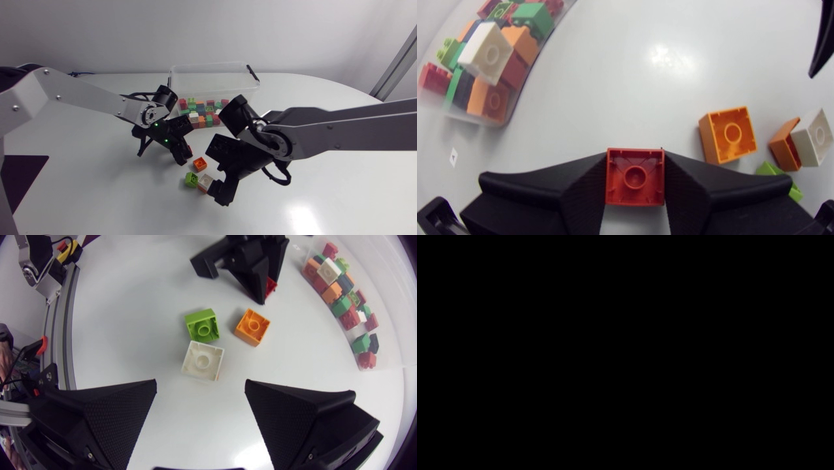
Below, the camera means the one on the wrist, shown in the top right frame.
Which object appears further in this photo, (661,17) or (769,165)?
(661,17)

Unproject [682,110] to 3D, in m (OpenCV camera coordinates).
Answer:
(0.041, -0.005, 0.124)

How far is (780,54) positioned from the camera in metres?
0.133

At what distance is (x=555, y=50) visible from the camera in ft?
0.476

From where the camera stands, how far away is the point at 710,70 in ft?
0.430

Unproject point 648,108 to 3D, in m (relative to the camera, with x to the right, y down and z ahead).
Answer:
(0.017, -0.006, 0.126)

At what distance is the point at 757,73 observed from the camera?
5.05 inches

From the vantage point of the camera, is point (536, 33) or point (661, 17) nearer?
point (536, 33)

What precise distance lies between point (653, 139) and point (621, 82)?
49 millimetres

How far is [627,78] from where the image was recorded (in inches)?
5.23

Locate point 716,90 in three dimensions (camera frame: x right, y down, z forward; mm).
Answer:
(72, -20, 126)

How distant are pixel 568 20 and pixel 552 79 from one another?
0.069 m

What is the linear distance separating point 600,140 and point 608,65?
0.194 feet

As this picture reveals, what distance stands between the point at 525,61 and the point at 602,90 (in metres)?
0.072

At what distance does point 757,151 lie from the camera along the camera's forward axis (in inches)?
4.35

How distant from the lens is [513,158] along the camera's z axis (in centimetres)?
12.1

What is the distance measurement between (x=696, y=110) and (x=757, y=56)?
0.312 ft

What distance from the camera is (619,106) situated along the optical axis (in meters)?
0.127

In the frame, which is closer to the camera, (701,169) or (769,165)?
(701,169)

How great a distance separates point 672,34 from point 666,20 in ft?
0.062

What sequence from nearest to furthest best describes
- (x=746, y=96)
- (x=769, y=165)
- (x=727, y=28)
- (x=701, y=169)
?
(x=701, y=169)
(x=769, y=165)
(x=746, y=96)
(x=727, y=28)

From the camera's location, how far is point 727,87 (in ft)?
0.414

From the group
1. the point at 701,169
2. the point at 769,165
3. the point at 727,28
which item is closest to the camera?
the point at 701,169
